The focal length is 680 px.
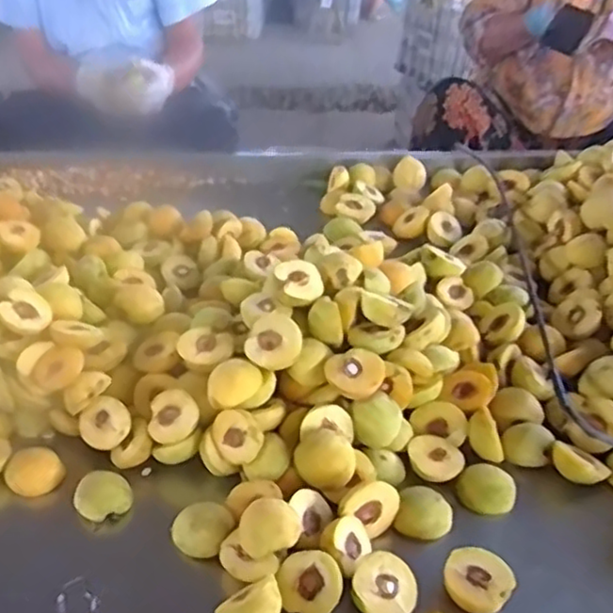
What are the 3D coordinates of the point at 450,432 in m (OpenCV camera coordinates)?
(0.162, 0.148, 0.784)

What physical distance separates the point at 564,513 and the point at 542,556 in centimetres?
7.4

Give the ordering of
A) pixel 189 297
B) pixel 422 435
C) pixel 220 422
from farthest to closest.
1. pixel 189 297
2. pixel 422 435
3. pixel 220 422

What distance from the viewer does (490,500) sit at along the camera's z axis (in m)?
0.72

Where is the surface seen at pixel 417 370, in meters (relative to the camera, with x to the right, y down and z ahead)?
(0.122, 0.076, 0.780)

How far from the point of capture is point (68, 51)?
5.528ft

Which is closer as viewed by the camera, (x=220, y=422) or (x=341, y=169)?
(x=220, y=422)

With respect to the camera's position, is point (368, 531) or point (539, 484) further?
point (539, 484)

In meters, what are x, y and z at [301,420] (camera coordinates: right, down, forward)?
(-0.006, 0.127, 0.734)

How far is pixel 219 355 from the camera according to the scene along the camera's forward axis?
76.6cm

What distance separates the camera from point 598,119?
184.3cm

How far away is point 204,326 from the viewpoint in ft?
2.59

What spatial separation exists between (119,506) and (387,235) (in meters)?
0.71

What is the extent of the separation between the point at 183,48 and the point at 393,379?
1.20 m

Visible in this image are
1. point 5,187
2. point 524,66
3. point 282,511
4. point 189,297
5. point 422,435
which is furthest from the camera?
point 524,66

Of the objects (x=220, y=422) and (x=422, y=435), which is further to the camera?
(x=422, y=435)

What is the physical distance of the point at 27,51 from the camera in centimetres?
168.7

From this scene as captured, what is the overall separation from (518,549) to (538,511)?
6.5cm

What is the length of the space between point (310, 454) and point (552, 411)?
314 millimetres

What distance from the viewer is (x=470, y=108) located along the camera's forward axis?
1.72m

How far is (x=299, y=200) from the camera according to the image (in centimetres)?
137.1

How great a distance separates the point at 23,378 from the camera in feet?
2.43

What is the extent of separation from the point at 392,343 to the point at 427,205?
51.6 centimetres
